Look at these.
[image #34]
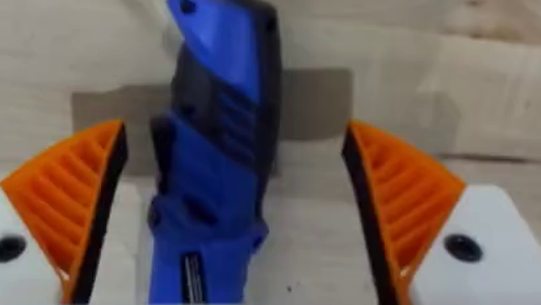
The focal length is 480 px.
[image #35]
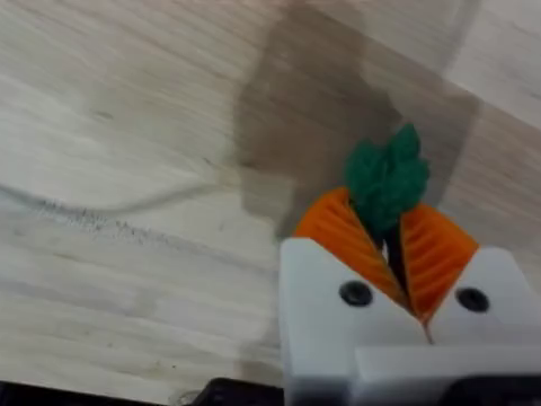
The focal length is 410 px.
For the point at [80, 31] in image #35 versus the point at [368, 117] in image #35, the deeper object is the point at [368, 117] in image #35.
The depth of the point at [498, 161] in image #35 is 20.3 cm.
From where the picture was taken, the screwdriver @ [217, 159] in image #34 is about 20.8 cm away.
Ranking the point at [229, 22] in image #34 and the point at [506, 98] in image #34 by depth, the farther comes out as the point at [506, 98] in image #34.
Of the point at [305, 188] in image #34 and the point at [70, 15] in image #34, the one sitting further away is the point at [305, 188] in image #34.
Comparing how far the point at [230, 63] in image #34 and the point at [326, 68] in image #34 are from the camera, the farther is the point at [326, 68] in image #34.
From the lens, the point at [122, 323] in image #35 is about 25.1 cm away.
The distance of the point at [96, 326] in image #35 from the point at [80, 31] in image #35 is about 17.4 cm.
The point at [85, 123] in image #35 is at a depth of 17.4 cm.
